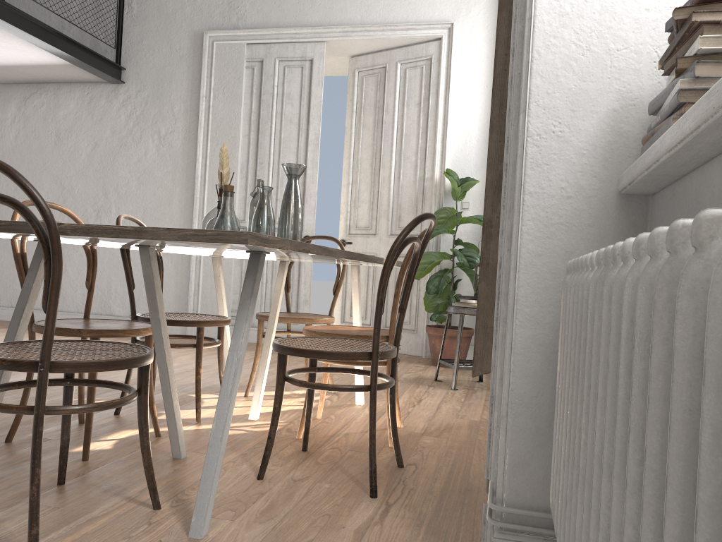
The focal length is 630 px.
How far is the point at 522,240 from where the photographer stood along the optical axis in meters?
1.42

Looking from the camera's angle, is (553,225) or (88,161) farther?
(88,161)

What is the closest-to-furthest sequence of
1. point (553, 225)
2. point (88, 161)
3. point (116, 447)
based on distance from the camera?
1. point (553, 225)
2. point (116, 447)
3. point (88, 161)

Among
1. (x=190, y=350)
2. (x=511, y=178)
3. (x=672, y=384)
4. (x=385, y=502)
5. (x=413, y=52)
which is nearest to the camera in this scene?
(x=672, y=384)

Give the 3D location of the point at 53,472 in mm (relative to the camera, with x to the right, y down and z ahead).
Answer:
(-995, 635, 2025)

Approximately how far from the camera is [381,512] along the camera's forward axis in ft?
6.08

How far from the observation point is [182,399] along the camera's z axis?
3218 millimetres

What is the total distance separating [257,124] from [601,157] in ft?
16.2

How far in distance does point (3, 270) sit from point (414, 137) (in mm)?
4469

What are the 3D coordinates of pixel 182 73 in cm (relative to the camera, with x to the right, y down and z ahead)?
(-174, -197, 607)

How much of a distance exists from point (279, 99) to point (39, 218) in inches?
111

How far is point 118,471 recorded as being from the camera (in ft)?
6.81

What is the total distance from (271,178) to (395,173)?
117cm

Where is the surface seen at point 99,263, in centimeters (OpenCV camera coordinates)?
(-262, -13, 626)

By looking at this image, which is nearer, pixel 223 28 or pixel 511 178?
pixel 511 178

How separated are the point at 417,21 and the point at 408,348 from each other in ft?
9.52

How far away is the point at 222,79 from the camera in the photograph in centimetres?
597

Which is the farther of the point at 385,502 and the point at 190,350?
the point at 190,350

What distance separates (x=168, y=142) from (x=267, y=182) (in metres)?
1.11

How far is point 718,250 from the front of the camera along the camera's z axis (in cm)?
37

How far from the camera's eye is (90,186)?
630cm

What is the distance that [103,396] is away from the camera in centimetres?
319

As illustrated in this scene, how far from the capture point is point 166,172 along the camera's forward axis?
6.10 meters
